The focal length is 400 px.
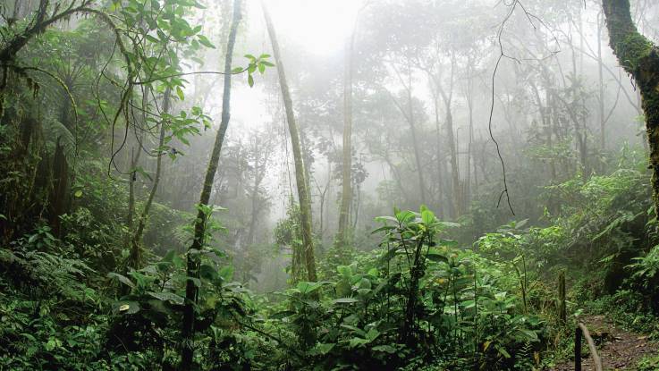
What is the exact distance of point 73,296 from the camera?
13.2 feet

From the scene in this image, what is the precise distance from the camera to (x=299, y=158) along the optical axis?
6.69m

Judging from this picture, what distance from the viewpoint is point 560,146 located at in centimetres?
1220

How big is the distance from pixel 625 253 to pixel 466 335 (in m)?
3.45

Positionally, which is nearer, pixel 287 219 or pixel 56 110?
pixel 56 110

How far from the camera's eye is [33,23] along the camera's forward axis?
10.7 feet

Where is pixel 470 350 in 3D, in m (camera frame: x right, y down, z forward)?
(1.31, 1.53, 3.67)

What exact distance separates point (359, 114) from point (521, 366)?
20036 mm

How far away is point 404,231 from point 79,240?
5.52m

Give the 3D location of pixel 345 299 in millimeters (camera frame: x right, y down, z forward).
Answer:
(156, 1111, 3850)

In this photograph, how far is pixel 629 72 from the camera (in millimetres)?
2824

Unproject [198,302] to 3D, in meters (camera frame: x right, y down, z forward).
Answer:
(-1.22, 1.08, 3.67)

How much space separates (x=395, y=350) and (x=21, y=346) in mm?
3295

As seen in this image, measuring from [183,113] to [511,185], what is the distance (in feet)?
53.4

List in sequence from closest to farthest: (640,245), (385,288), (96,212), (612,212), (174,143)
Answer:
(385,288) → (640,245) → (612,212) → (96,212) → (174,143)

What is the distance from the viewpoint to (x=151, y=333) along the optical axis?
343 cm

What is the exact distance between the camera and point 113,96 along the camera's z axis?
7969 millimetres

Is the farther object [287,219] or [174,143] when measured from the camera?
[174,143]

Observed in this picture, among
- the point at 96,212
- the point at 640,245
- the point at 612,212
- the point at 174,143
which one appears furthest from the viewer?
the point at 174,143

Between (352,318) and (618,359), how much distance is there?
2304mm

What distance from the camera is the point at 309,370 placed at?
150 inches

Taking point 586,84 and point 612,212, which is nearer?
point 612,212

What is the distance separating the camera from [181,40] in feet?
10.4
